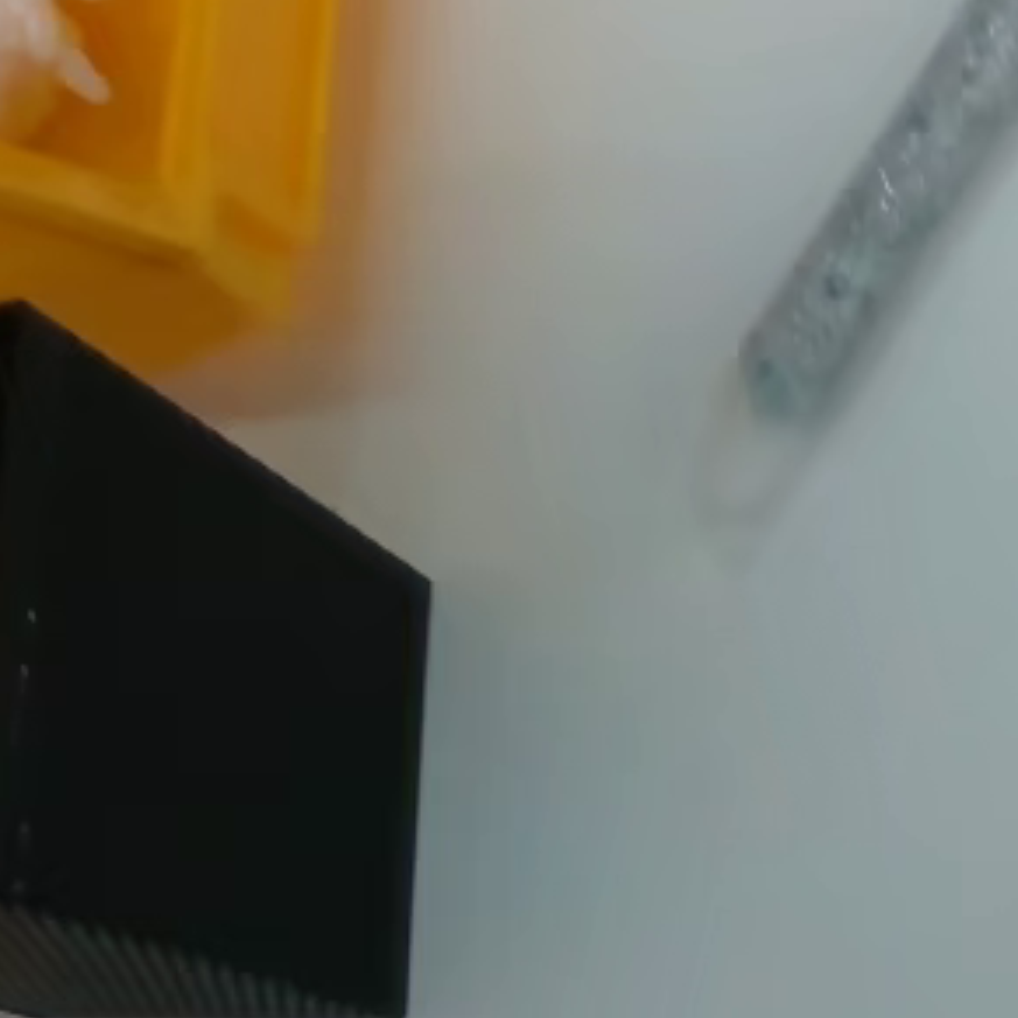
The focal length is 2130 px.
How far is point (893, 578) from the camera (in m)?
0.304
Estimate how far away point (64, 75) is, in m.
0.398
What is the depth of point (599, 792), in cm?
31.6
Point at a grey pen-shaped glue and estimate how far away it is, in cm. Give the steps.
Position in the image: (792, 369)
Edges: (911, 95), (996, 149)
Size in the image = sqrt((996 - 911)^2 + (149 - 95)^2) = 101 px
True size: about 1.5 cm
Depth = focal length * true size / size in the image = 2130 * 1.5 / 101 = 31.6 cm
